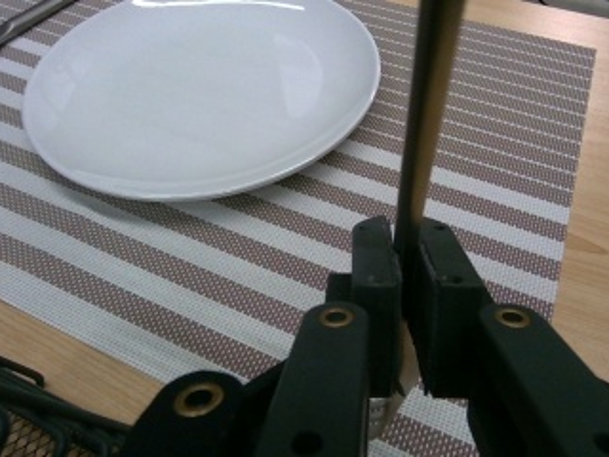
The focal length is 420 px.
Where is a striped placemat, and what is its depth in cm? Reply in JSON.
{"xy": [493, 172], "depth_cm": 22.2}
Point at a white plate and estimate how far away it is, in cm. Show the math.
Pixel: (198, 94)
Endpoints: (23, 100), (372, 100)
Size in the image = 372 − 23 = 349 px
True size ≈ 19.1 cm
Distance from the camera = focal length × true size ÷ size in the image = 420 × 19.1 ÷ 349 = 23.0 cm
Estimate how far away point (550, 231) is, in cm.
20.1
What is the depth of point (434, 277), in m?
0.08
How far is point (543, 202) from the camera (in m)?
0.21
